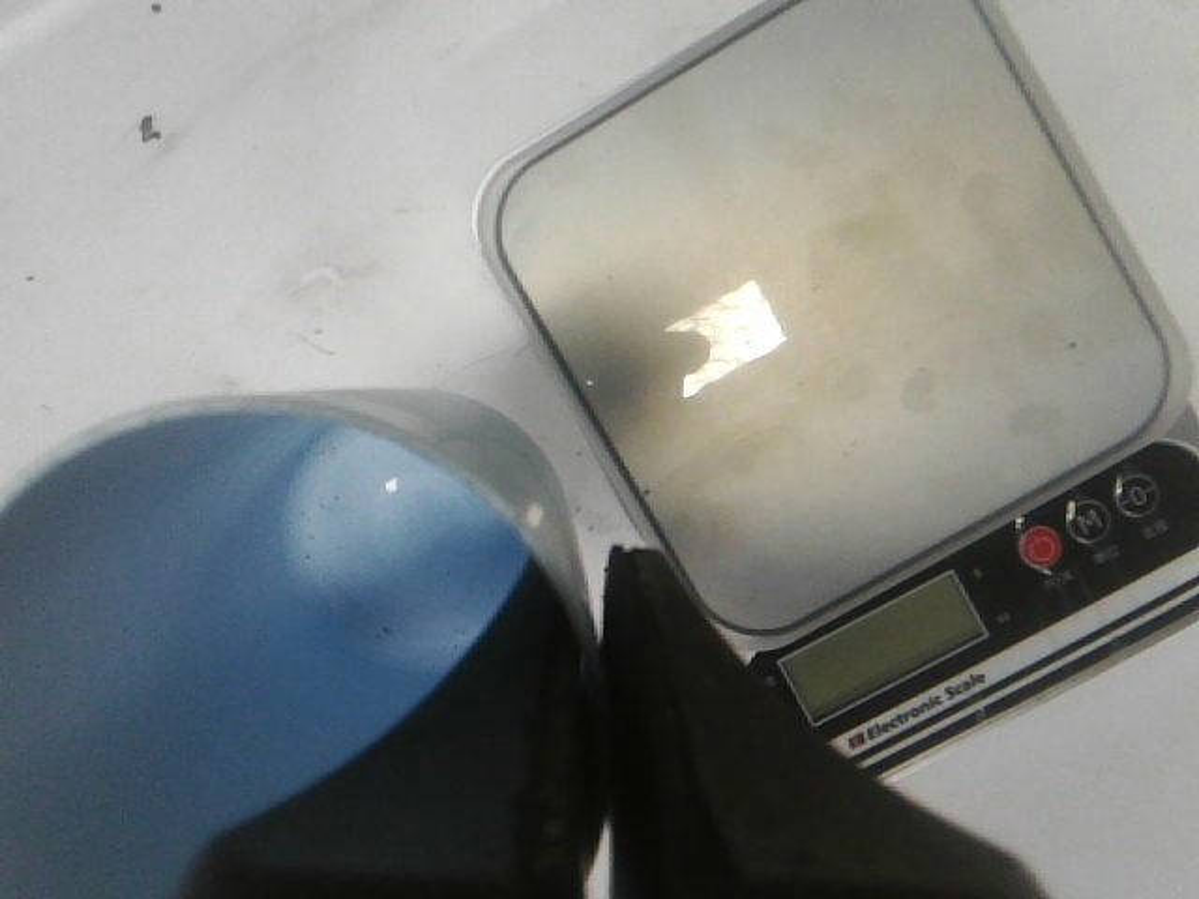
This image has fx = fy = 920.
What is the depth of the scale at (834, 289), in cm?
24.6
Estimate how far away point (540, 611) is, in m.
0.10
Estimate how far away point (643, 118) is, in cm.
23.4
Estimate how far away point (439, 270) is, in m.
0.28
